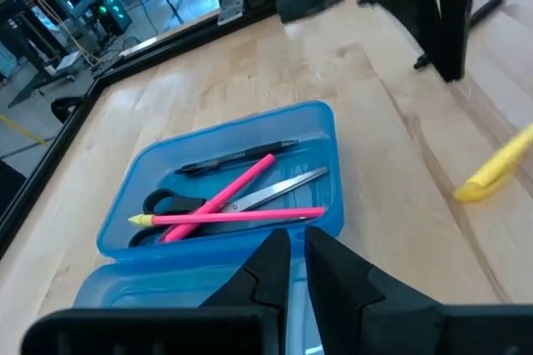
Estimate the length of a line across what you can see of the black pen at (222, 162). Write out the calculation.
Actual size ≈ 13.3 cm
Edges: (180, 173), (297, 143)
Size in pixels = √((297 − 180)² + (173 − 143)²) = 121 px
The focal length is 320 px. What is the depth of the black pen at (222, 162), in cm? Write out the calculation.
Distance from the camera = focal length × actual size ÷ size in pixels = 320 × 13.3 ÷ 121 = 35.2 cm
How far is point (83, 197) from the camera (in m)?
0.420
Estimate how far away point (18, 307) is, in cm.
32.9
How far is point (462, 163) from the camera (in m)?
0.240
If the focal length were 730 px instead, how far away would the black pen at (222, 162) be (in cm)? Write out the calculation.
Distance from the camera = focal length × actual size ÷ size in pixels = 730 × 13.3 ÷ 121 = 80.2 cm
